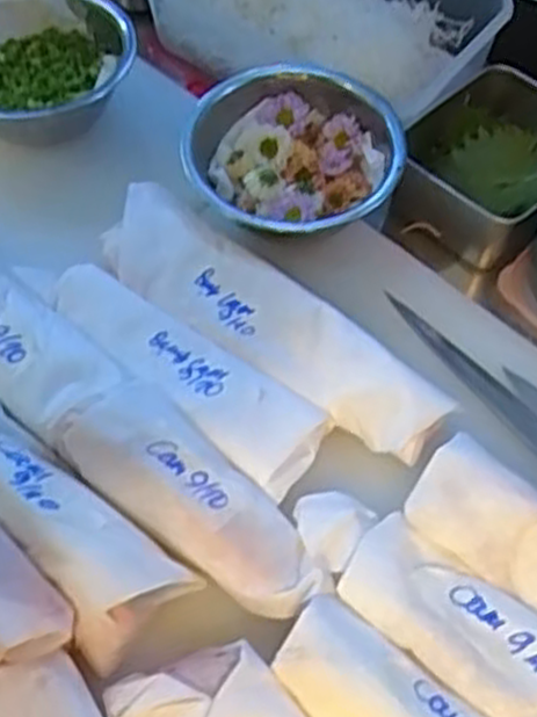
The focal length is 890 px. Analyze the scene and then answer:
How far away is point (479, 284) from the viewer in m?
0.613

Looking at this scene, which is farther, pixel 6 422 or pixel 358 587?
pixel 6 422

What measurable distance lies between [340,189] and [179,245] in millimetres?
112

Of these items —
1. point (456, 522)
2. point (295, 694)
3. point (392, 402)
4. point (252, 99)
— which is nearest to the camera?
point (295, 694)

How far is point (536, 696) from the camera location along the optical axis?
15.69 inches

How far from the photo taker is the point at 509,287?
23.47 inches

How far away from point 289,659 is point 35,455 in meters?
0.159

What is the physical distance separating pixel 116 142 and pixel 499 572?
1.191 ft

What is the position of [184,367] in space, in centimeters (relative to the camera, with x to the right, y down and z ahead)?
(-4.6, 0.4, 49.6)

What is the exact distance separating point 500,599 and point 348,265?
0.755 ft

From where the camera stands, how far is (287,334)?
1.684ft

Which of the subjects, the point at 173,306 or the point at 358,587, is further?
the point at 173,306

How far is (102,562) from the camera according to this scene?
41.3 centimetres

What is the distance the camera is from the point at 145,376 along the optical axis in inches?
19.23

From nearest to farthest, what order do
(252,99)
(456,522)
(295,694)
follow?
(295,694)
(456,522)
(252,99)

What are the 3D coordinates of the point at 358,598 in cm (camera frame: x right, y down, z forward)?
(4.2, 10.9, 41.9)

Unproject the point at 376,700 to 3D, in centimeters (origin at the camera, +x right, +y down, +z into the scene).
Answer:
(4.5, 14.1, 38.3)

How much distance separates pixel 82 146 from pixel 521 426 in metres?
0.341

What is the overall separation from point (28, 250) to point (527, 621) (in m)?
0.351

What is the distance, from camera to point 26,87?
61.2 centimetres

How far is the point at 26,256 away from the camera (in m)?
0.547

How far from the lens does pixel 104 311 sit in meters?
0.506

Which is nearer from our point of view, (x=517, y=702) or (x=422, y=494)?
(x=517, y=702)
